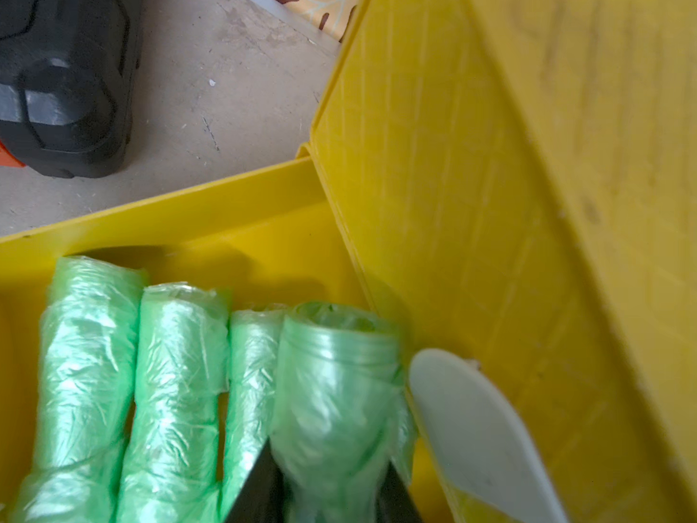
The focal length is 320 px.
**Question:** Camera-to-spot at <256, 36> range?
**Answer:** 300mm

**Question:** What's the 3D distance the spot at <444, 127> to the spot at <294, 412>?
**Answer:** 67mm

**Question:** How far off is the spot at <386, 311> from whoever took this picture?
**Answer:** 110mm

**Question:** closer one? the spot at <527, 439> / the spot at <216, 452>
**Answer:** The spot at <527, 439>

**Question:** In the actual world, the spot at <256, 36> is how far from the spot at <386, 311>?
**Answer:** 303mm

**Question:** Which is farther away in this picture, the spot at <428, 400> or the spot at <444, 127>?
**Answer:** The spot at <428, 400>

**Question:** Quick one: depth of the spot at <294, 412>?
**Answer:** 74mm

